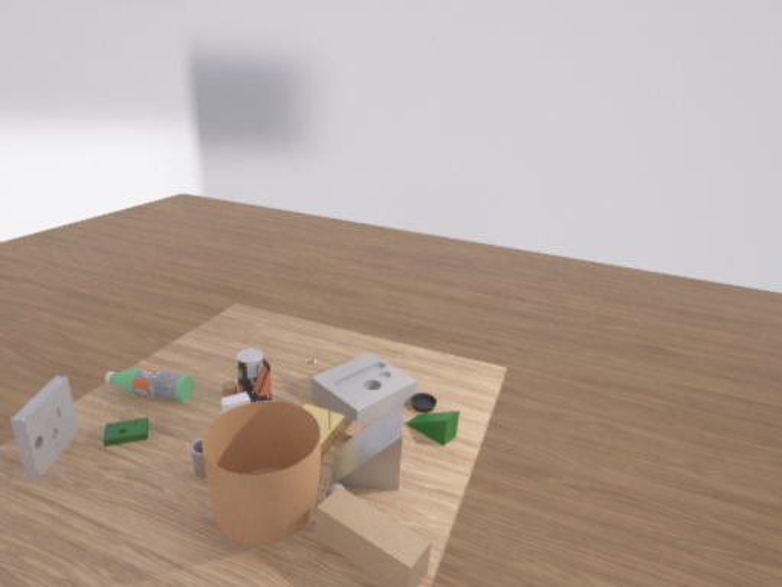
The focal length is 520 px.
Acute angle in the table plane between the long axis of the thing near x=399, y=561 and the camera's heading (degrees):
56
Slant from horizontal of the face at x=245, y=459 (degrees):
84
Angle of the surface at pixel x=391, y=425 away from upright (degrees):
45
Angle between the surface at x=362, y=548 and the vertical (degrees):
1
